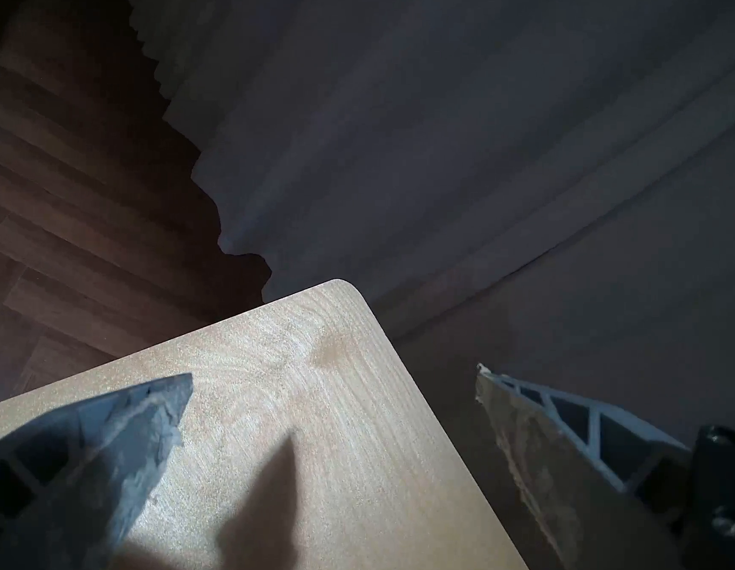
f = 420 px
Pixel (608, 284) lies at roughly 0.688m from the camera.
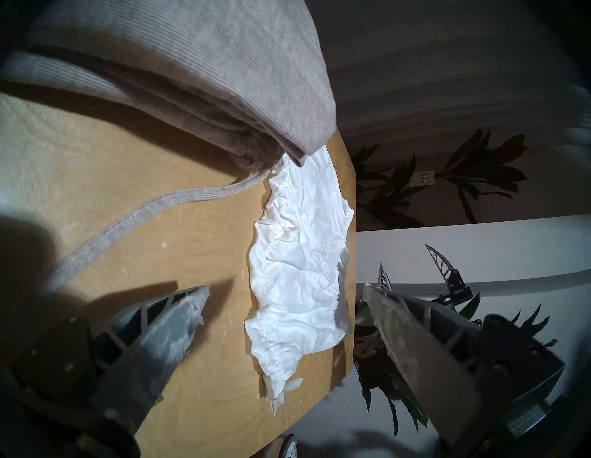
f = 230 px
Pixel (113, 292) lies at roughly 0.105m from the camera.
